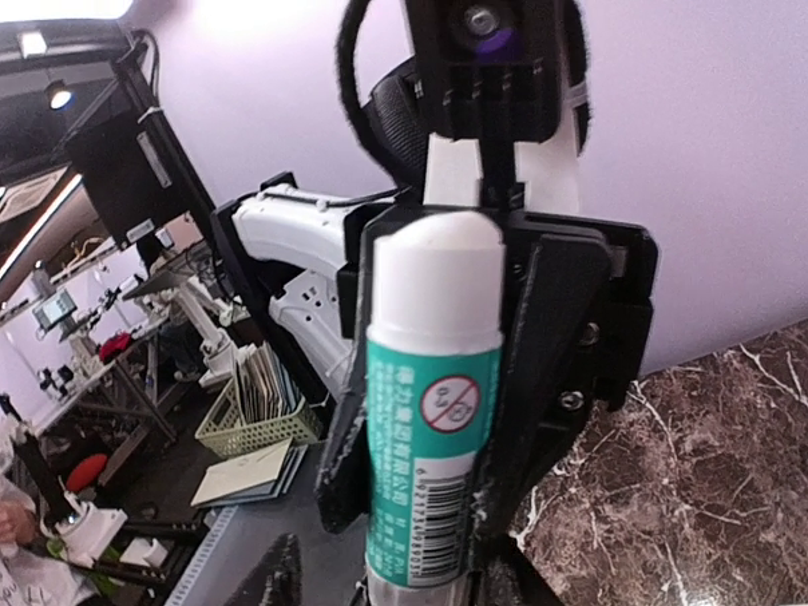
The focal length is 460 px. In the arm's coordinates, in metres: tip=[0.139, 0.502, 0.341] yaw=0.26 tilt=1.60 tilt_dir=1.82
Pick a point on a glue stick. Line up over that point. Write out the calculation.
Glue stick: at (431, 442)
Where the gripper would land: (393, 553)
Offset right in the picture ≈ 0.021 m
Offset up in the picture ≈ -0.006 m (measured parallel to the ground, though from here the point appears above the landing spot)
Picture right, in the arm's axes = (cos(yaw), sin(yaw)) = (cos(0.26), sin(0.26)) = (0.966, 0.257)
Picture up, in the arm's axes = (-sin(yaw), cos(yaw)) = (-0.257, 0.966)
Move = offset right · picture right + offset up · picture up = 0.021 · (0.966, 0.257) + (-0.006) · (-0.257, 0.966) = (0.022, 0.000) m
Target = tip + move = (0.139, 0.502) + (0.022, 0.000) = (0.161, 0.502) m
Length of the move = √(0.022² + 0.000²) = 0.022 m
Lined up already (within 0.02 m)? 0.022 ≥ 0.02, so no
